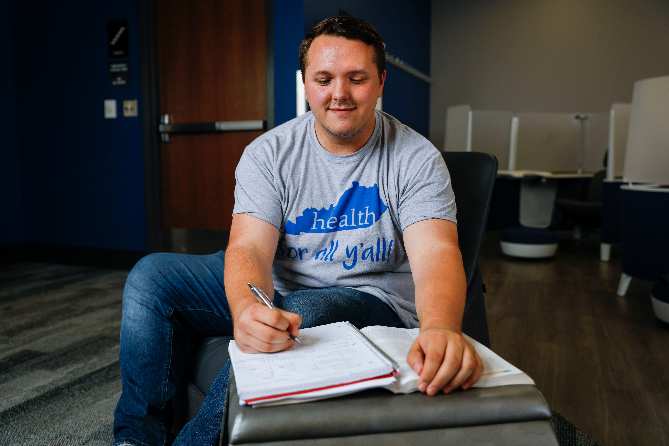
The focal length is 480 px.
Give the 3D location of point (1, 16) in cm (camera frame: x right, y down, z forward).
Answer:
(-239, -148, 344)

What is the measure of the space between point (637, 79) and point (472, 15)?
202cm

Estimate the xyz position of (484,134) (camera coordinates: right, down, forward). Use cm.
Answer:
(139, -82, 446)

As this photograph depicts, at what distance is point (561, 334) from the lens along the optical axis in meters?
2.13

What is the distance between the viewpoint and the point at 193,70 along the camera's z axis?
3.15 meters

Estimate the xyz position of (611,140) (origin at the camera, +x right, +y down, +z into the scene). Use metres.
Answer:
(2.21, -0.66, 3.84)

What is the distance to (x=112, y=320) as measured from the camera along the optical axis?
7.47 feet

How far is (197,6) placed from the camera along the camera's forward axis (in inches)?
121

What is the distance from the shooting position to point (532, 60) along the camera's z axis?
225 inches

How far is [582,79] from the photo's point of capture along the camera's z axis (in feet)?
18.1

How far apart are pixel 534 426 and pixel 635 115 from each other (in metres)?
2.63

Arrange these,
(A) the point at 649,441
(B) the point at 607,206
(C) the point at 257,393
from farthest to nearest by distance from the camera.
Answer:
(B) the point at 607,206
(A) the point at 649,441
(C) the point at 257,393

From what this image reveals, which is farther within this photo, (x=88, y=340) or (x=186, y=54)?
(x=186, y=54)

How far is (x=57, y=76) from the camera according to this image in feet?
11.2

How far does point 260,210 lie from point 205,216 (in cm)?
229

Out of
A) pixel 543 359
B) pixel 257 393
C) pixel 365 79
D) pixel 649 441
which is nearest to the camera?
pixel 257 393

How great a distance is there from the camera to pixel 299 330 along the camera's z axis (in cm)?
77

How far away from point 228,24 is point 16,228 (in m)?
2.26

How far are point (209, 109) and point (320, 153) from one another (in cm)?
225

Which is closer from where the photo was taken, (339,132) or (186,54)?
(339,132)

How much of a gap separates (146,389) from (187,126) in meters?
2.47

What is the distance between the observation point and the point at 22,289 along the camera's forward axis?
2844 millimetres
